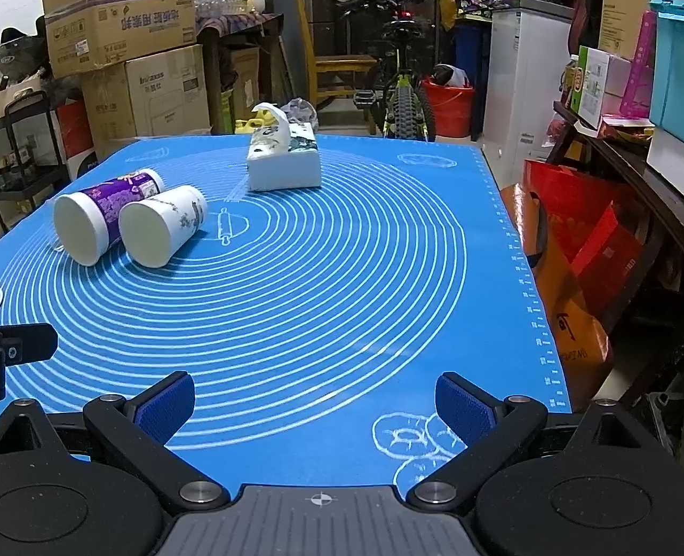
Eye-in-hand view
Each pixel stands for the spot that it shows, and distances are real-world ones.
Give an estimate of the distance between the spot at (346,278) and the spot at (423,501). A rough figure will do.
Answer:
Somewhere around 12 inches.
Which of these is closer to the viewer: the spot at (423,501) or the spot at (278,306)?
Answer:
The nearer one is the spot at (423,501).
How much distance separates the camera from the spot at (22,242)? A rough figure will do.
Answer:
I'd say 16 inches.
